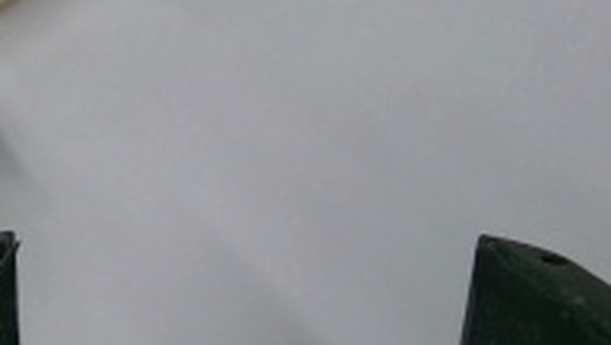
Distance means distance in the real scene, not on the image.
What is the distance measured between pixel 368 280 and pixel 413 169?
0.042 m

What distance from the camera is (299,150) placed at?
243mm

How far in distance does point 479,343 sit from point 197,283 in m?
0.131

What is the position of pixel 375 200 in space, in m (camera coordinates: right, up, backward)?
(0.021, -0.009, -0.226)

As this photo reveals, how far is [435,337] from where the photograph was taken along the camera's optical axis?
0.196 m

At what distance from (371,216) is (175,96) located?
0.095 meters

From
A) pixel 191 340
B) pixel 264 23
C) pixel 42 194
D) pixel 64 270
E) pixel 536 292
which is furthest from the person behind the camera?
pixel 264 23

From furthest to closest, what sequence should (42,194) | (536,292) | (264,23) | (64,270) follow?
(264,23), (42,194), (64,270), (536,292)

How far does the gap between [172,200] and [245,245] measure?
0.111ft

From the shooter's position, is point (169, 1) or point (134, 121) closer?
point (134, 121)

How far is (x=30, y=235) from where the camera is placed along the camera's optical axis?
0.239m

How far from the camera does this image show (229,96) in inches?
10.38

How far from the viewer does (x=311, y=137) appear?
0.245 metres

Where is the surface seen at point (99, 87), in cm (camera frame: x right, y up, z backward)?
(-8.5, 3.6, -28.0)

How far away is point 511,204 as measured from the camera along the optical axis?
0.219 meters

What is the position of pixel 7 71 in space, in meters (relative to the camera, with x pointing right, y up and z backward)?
(-0.134, 0.047, -0.296)

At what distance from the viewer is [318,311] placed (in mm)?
205

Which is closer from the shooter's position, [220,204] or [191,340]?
[191,340]

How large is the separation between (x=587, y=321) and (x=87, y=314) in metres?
0.171

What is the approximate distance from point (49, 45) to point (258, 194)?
13.7 cm

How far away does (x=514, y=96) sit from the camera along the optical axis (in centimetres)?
24.3

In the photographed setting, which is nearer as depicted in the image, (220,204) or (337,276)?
(337,276)

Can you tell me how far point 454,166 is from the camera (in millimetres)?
230
